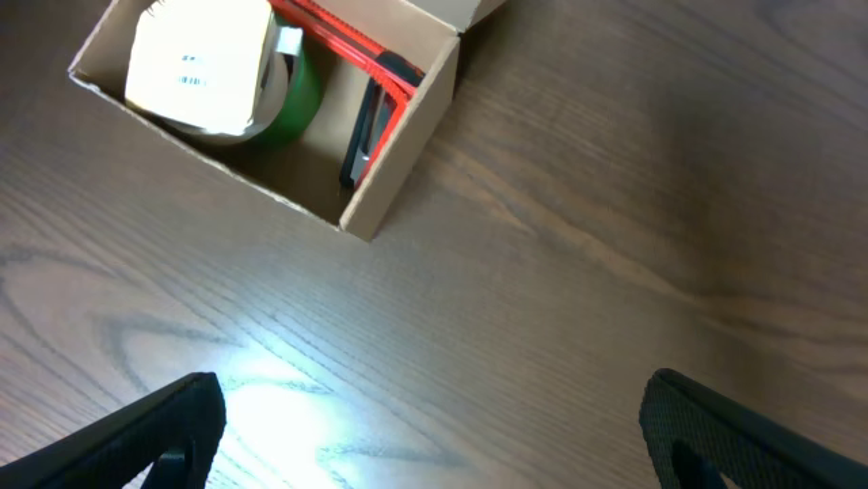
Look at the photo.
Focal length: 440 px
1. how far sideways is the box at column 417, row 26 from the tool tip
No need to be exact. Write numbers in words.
one centimetre to the left
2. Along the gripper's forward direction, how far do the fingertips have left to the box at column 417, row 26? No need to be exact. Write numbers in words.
twenty-two centimetres
